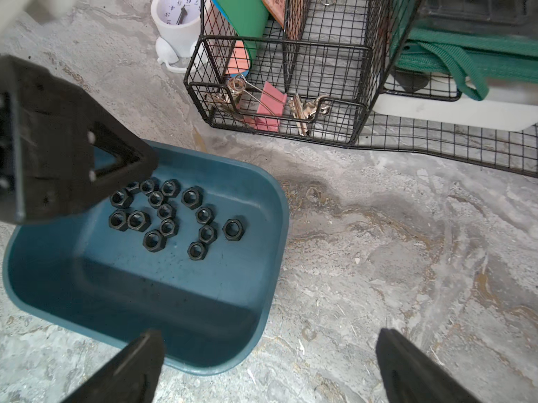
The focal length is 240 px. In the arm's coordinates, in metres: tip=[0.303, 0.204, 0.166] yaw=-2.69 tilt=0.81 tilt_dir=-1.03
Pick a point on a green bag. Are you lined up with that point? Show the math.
Green bag: at (520, 66)
Where the gripper would land, going straight down: (287, 314)
Offset right in the image ~ 0.186 m
Offset up in the image ~ 0.174 m
Image right, in the arm's axes = (cos(yaw), sin(yaw)) = (cos(-2.69), sin(-2.69)) = (-0.900, -0.436)
Image up, in the arm's axes = (-sin(yaw), cos(yaw)) = (0.436, -0.900)
Move = offset right * image right + offset up * image up = 0.186 * (-0.900, -0.436) + 0.174 * (0.436, -0.900) = (-0.092, -0.238) m
Goal = tip + move = (0.303, 0.204) + (-0.092, -0.238) = (0.211, -0.034) m
Length of the move = sqrt((-0.092)**2 + (-0.238)**2) = 0.255 m
Lined up (within 0.02 m)? 0.255 >= 0.02, so no
